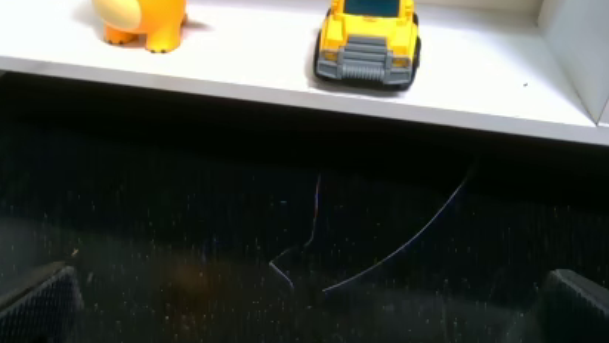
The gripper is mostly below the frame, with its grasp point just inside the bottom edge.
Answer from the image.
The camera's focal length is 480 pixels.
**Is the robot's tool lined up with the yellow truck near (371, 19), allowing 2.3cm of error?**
Nope.

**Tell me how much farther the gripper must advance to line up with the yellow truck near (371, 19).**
0.21m.

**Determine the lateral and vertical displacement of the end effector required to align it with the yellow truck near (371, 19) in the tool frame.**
0.04m right and 0.02m up.

